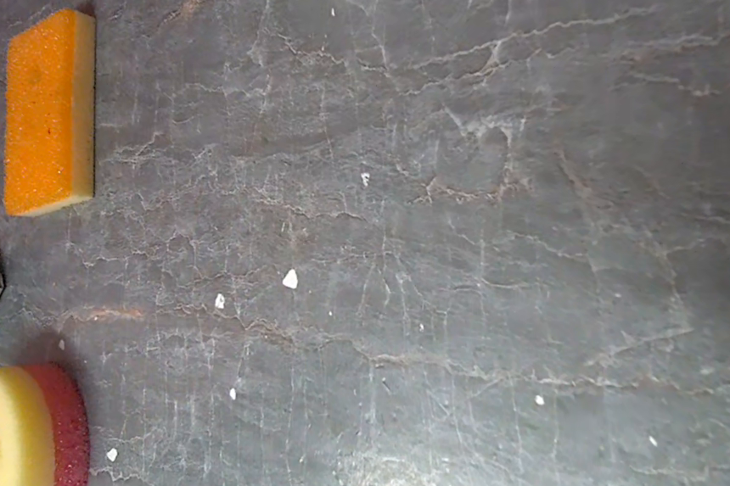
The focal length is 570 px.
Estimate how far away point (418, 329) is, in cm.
23.5
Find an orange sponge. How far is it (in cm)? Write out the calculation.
Location: (50, 52)
Opposite edges: (48, 211), (49, 16)
Size in the image = sqrt((49 - 48)**2 + (211 - 16)**2) = 195 px
Real size ~ 12.0 cm
Depth = focal length * real size / size in the image = 570 * 12.0 / 195 = 35.1 cm
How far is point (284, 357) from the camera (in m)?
0.269
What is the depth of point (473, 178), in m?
0.230
